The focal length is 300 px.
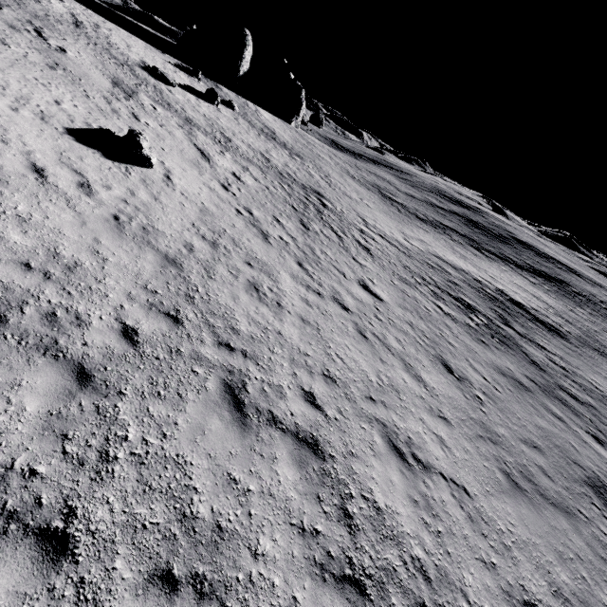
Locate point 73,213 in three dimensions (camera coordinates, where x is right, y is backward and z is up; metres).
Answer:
(-5.72, -7.55, 2.23)

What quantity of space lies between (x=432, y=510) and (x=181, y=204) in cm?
1170

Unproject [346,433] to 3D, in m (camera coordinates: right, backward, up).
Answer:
(0.98, -6.92, -2.97)

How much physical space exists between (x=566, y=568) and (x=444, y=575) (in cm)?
398

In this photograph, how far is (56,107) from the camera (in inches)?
438

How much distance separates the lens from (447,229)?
41312 millimetres

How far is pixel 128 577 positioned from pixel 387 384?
7283 mm

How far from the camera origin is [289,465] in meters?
5.67

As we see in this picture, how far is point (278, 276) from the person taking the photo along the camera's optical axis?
10898 millimetres

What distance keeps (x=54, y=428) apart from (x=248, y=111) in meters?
41.8

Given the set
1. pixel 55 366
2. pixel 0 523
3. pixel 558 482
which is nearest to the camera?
pixel 0 523

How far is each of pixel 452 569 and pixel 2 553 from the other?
687cm

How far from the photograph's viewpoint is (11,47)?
494 inches

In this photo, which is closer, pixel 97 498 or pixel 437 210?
pixel 97 498

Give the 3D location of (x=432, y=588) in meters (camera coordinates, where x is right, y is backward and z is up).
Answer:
(2.21, -5.21, -4.90)

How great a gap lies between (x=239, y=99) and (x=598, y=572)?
159 feet

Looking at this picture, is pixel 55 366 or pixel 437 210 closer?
pixel 55 366

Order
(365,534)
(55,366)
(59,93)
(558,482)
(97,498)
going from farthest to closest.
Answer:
(59,93) > (558,482) > (365,534) > (55,366) > (97,498)

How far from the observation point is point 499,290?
27.0 meters

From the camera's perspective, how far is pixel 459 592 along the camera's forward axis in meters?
5.40

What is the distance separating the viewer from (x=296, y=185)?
2355 cm

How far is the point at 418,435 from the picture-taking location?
8.08 metres

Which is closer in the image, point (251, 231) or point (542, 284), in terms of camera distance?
point (251, 231)
